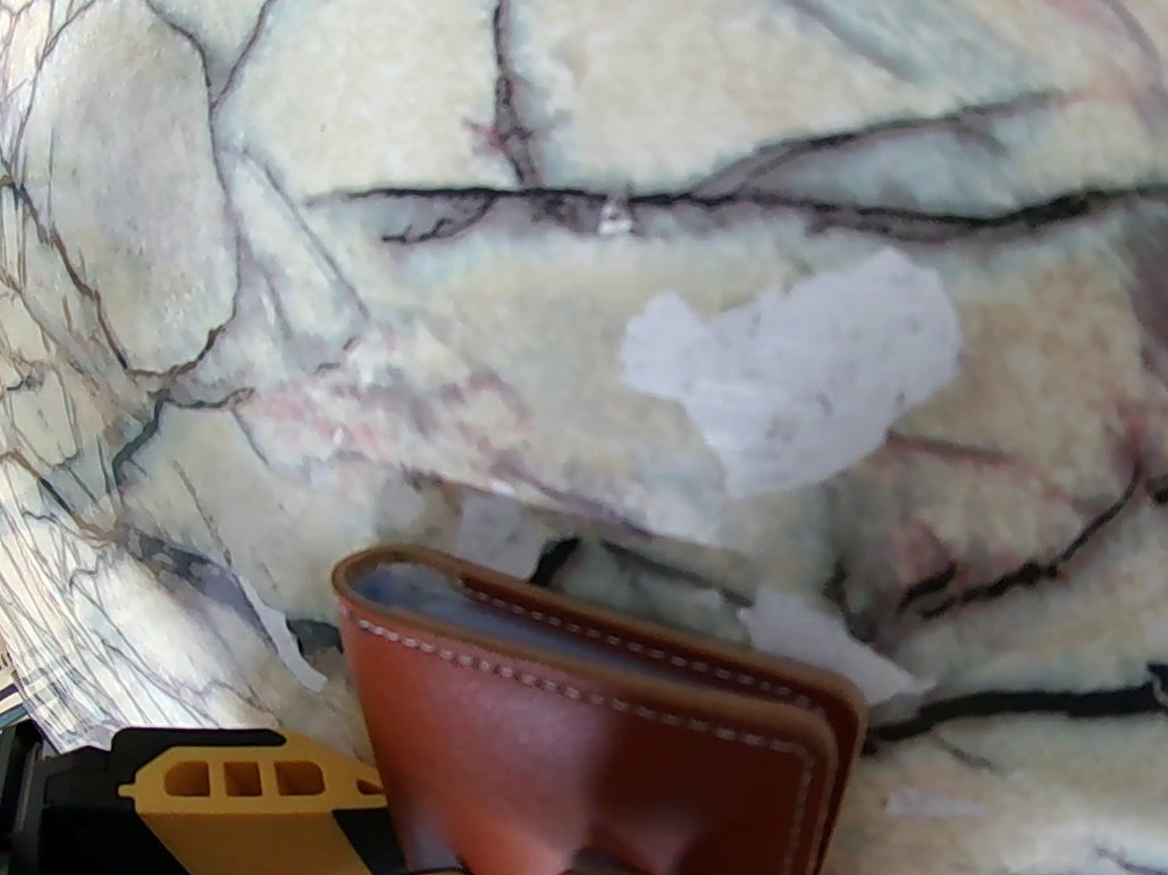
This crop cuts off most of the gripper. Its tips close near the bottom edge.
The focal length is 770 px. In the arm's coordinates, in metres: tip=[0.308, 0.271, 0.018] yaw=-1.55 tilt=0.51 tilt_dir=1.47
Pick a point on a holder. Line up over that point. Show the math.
Holder: at (602, 728)
Going straight down, the gripper lands at: (638, 853)
Gap right in the image ≈ -0.005 m
Gap up in the image ≈ 0.022 m
Image right, in the arm's axes = (cos(yaw), sin(yaw)) = (cos(-1.55), sin(-1.55)) = (0.021, -1.000)
Image up, in the arm's axes = (-sin(yaw), cos(yaw)) = (1.000, 0.021)
Move = gap right · image right + gap up · image up = -0.005 · (0.021, -1.000) + 0.022 · (1.000, 0.021) = (0.022, 0.005) m
New position = tip + move = (0.308, 0.271) + (0.022, 0.005) = (0.330, 0.276) m
Distance to move = √(0.022² + 0.005²) = 0.023 m
Lined up already (within 0.02 m)? 0.023 ≥ 0.02, so no
